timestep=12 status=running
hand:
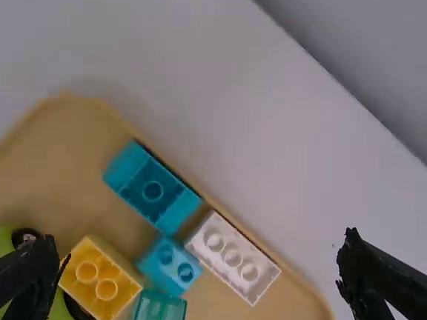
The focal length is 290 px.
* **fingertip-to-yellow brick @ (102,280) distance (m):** 0.113
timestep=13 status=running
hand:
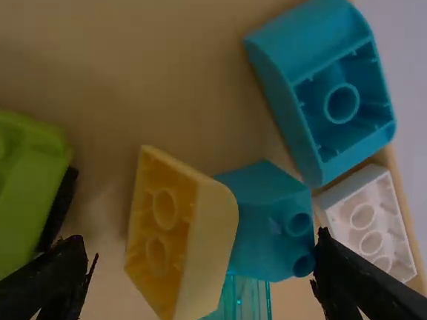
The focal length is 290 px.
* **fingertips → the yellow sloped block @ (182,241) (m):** 0.017
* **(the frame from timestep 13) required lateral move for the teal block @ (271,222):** right
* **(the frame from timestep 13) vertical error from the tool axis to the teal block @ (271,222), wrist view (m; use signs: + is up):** 0.013
